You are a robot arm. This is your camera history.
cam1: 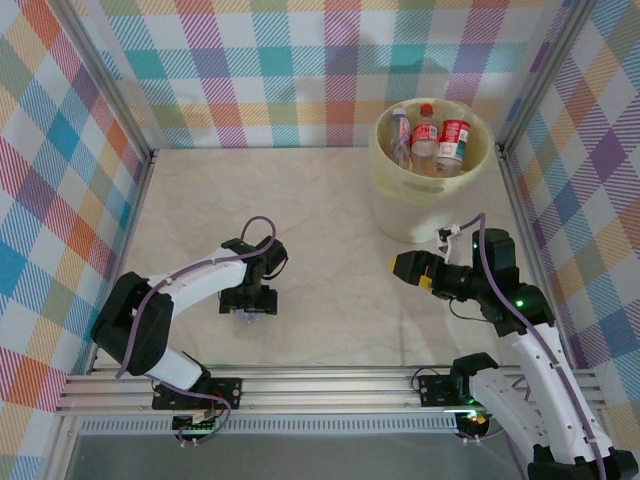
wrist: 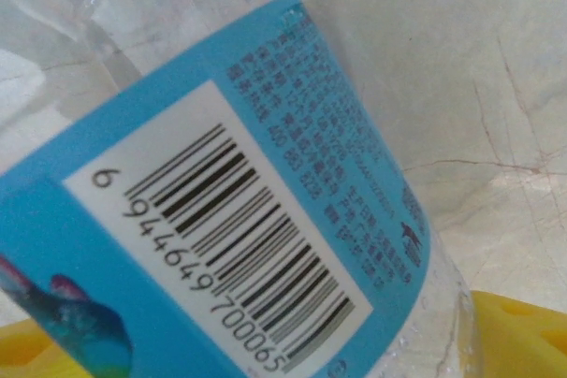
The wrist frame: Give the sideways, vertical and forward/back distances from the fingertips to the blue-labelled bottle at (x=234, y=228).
0.009 metres to the left, 0.042 metres up and 0.025 metres back
